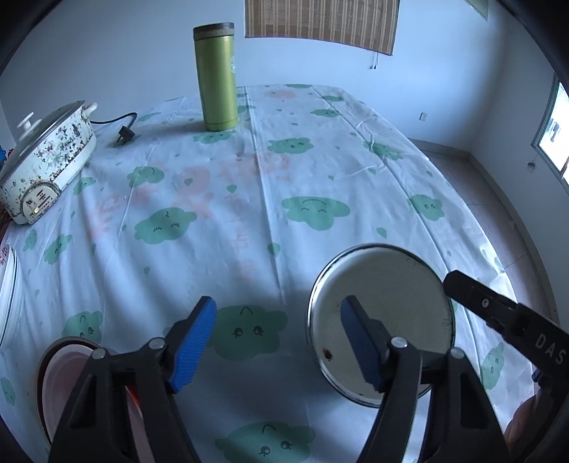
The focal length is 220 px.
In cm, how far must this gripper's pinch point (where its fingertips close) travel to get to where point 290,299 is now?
3.7

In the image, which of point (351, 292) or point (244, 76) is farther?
point (244, 76)

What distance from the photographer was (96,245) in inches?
7.22

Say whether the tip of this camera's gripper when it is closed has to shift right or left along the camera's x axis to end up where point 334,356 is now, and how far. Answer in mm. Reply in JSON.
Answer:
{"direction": "right", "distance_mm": 39}

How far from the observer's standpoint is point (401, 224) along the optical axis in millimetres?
214

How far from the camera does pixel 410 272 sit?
0.434 ft

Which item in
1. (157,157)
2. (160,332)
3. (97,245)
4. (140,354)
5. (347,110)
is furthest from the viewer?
(347,110)

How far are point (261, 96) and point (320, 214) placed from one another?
38.4 centimetres

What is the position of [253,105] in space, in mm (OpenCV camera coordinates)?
(-53, -286, 384)

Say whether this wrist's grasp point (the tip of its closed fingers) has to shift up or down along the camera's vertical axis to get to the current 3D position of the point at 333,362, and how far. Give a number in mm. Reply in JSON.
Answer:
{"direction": "down", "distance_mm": 46}

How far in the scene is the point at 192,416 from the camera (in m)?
0.109

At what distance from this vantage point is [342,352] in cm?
13.4

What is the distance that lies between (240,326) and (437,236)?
0.233m

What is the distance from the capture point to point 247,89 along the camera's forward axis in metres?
0.461

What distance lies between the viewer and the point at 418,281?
129 millimetres

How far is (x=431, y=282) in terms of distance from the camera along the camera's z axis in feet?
0.407

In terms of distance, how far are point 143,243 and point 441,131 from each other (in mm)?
2838

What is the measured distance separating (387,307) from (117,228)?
0.902ft

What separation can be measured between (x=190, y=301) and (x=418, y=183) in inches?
12.59

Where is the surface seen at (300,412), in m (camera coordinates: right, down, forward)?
(0.015, 0.116, 0.117)

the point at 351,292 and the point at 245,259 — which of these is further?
the point at 245,259

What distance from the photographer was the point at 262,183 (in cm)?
23.8

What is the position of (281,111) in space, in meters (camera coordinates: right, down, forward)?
(0.005, -0.255, 0.365)

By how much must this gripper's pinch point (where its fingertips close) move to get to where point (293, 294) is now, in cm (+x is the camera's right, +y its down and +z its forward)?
(1.2, 0.5, 3.7)

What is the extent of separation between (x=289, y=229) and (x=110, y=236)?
20.0cm

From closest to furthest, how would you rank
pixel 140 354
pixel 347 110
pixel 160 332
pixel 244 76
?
1. pixel 140 354
2. pixel 160 332
3. pixel 347 110
4. pixel 244 76

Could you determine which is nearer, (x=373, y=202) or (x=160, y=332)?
(x=160, y=332)
